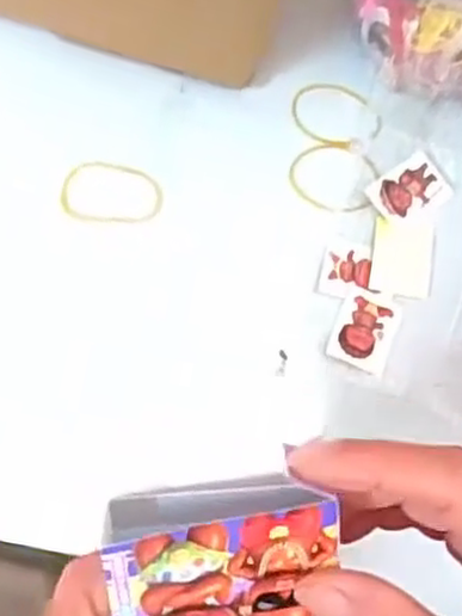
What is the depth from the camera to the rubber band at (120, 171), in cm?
41.5
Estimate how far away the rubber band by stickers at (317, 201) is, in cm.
43.5
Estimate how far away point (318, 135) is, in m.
0.44
